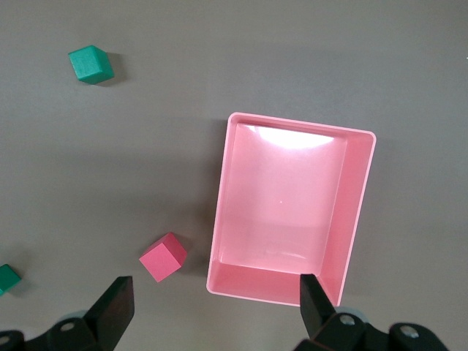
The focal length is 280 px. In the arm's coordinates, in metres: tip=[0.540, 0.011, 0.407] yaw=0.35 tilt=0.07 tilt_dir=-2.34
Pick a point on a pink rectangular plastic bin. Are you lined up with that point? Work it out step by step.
Pink rectangular plastic bin: pixel (295, 175)
Where the gripper would land: (240, 176)
Error right in the image ~ 0.107 m
Error up in the image ~ 0.002 m
Image right, in the arm's axes = (cos(yaw), sin(yaw)) = (cos(0.35), sin(0.35)) = (0.939, 0.343)
Image up, in the arm's axes = (-sin(yaw), cos(yaw)) = (-0.343, 0.939)
Move = error right * image right + error up * image up = 0.107 * (0.939, 0.343) + 0.002 * (-0.343, 0.939) = (0.100, 0.039) m
New position = tip + move = (0.540, 0.011) + (0.100, 0.039) = (0.640, 0.050) m
Length of the move = sqrt(0.100**2 + 0.039**2) = 0.107 m
Lined up (within 0.02 m)? 0.107 >= 0.02, so no
